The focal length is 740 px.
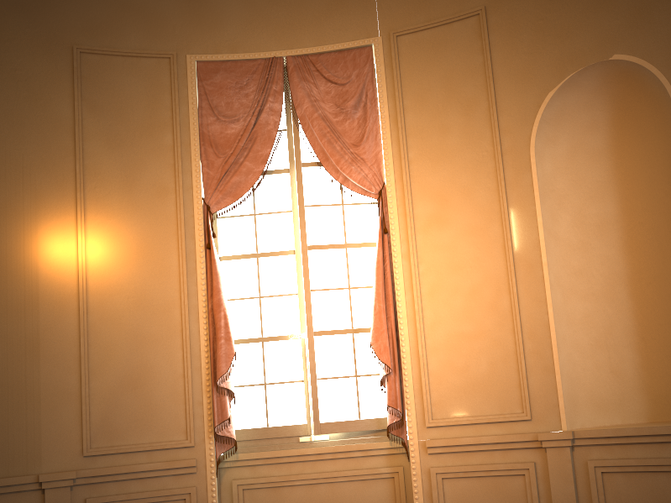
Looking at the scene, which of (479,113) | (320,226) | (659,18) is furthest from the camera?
(320,226)

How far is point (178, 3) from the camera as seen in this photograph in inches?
223

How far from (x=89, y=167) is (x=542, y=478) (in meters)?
3.64

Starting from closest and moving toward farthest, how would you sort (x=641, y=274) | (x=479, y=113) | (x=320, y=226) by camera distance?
(x=641, y=274) → (x=479, y=113) → (x=320, y=226)

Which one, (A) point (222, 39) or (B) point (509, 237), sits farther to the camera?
(A) point (222, 39)

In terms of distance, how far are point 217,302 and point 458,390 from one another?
5.63 ft

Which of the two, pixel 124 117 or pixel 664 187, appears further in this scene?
pixel 124 117

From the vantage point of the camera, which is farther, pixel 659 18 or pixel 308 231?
pixel 308 231

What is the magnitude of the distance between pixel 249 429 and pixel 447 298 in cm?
167

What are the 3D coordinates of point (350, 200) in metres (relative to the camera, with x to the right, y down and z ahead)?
(0.11, -0.37, 5.49)

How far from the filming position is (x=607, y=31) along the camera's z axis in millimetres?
4646

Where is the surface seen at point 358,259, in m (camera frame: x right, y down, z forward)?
(0.17, 0.06, 5.40)

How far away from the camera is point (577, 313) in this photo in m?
4.77

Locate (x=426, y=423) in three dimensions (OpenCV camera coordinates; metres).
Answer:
(0.60, 1.14, 4.85)

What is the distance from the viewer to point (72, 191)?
16.9 ft

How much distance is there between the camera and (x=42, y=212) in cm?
504

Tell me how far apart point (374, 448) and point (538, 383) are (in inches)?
49.4

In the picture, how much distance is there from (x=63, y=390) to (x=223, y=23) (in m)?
2.86

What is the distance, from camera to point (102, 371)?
4946 millimetres

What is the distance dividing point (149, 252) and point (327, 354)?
4.67ft

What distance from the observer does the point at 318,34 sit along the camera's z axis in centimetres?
560

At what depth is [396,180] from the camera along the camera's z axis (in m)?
5.25

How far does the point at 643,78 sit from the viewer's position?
4.64 m
